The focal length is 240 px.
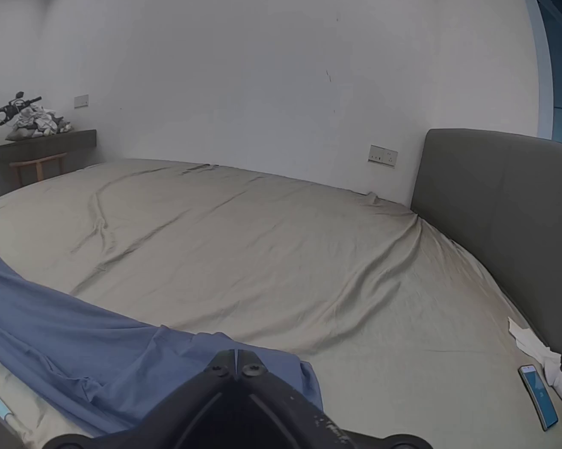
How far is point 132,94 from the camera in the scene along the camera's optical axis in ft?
4.243

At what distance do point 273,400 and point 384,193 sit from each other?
60.48 inches

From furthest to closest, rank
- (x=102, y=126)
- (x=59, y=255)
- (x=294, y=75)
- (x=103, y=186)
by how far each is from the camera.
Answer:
(x=102, y=126) → (x=294, y=75) → (x=103, y=186) → (x=59, y=255)

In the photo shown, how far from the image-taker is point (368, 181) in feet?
4.651

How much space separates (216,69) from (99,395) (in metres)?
1.564

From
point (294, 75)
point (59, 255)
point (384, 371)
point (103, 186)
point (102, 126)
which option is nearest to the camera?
point (384, 371)

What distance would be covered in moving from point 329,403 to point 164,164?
1436 millimetres

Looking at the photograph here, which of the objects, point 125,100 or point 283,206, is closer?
point 283,206

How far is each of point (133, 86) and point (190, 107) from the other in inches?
18.88

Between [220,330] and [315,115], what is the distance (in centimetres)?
130.4

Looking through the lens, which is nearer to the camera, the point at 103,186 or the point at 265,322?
the point at 265,322

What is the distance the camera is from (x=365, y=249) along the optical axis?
0.654 metres

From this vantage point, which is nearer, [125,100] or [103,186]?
[103,186]

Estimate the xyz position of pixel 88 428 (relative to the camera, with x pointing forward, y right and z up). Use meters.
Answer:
(0.116, -0.170, -0.188)

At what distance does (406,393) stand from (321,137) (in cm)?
132.2

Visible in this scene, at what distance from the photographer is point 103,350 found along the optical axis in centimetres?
19.9

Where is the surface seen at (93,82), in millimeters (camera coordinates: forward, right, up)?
(1246, -1336, 1129)

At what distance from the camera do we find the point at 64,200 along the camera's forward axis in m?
0.628

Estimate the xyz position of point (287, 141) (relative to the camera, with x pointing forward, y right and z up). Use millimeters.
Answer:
(1378, 48, 484)

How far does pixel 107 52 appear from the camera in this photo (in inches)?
45.91

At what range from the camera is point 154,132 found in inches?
54.69

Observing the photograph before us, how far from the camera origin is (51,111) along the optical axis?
1132 millimetres

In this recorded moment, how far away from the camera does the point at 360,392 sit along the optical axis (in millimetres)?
245
